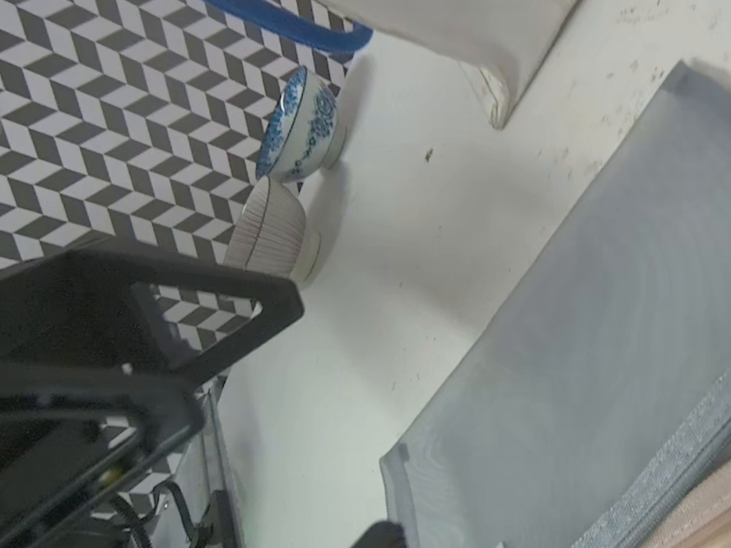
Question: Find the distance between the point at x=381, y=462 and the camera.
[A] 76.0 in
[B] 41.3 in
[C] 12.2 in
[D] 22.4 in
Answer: C

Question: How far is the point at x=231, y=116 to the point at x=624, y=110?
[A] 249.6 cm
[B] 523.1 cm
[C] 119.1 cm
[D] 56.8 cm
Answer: D

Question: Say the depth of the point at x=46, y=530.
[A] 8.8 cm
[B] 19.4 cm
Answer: B

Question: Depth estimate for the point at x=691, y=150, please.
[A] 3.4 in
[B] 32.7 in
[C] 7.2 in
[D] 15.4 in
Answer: C

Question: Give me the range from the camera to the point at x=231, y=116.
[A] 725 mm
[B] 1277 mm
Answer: A

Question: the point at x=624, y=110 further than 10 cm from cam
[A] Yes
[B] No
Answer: A

